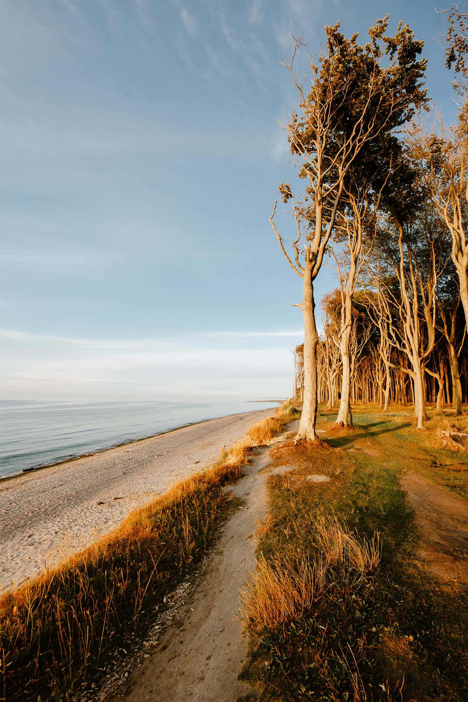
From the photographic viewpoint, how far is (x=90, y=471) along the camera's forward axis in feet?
51.9

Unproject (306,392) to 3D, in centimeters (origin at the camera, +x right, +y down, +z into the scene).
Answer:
(322, 186, 1254)

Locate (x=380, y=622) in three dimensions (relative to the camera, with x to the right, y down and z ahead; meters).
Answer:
(1.79, 3.33, 3.46)

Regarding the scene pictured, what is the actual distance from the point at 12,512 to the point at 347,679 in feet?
41.3

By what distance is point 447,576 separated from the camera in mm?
4199

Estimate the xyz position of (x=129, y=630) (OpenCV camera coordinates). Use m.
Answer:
(-1.51, 4.06, 4.10)

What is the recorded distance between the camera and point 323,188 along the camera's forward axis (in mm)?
15805

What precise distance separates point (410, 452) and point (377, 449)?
122 cm

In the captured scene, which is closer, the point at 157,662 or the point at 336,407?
the point at 157,662

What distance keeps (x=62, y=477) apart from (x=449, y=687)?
17042 millimetres

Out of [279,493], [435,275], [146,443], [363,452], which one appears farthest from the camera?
[146,443]

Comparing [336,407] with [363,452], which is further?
[336,407]

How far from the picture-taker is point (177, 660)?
362cm

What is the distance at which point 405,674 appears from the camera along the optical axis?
112 inches

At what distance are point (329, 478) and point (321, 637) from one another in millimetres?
6140

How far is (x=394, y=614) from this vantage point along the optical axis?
356 centimetres

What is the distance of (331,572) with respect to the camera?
4.46m

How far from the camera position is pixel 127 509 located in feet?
33.5

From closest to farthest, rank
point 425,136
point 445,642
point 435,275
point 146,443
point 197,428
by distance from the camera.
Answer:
point 445,642, point 425,136, point 435,275, point 146,443, point 197,428

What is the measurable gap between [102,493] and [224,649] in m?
10.5

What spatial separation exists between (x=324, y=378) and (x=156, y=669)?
52090mm

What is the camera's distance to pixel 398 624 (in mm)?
3406

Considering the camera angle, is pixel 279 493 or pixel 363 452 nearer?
pixel 279 493
